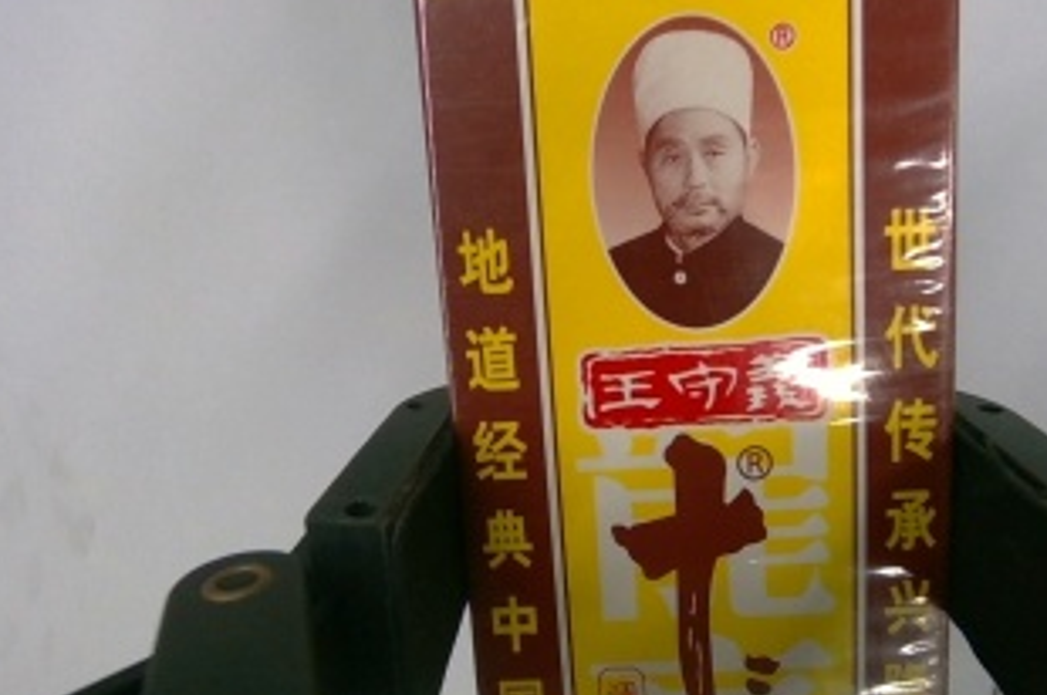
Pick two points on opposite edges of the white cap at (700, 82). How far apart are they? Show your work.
True span ≈ 1.1 cm
Opposite edges: (633, 85), (751, 81)
Apparent span = √((751 − 633)² + (85 − 81)²) = 118 px
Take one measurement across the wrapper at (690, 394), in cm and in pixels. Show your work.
True span ≈ 5.2 cm
Opposite edges: (454, 394), (950, 394)
Apparent span = 950 − 454 = 496 px
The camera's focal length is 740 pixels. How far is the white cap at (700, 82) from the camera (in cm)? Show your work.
Distance from the camera = focal length × true span ÷ apparent span = 740 × 1.1 ÷ 118 = 6.9 cm
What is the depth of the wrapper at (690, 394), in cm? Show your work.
Distance from the camera = focal length × true span ÷ apparent span = 740 × 5.2 ÷ 496 = 7.8 cm
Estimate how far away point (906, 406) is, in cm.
7.6
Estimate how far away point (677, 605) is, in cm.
8.0
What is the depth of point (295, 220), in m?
0.210
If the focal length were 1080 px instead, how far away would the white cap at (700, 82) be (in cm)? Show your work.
Distance from the camera = focal length × true span ÷ apparent span = 1080 × 1.1 ÷ 118 = 10.1 cm
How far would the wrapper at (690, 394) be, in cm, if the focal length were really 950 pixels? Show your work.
Distance from the camera = focal length × true span ÷ apparent span = 950 × 5.2 ÷ 496 = 10.0 cm
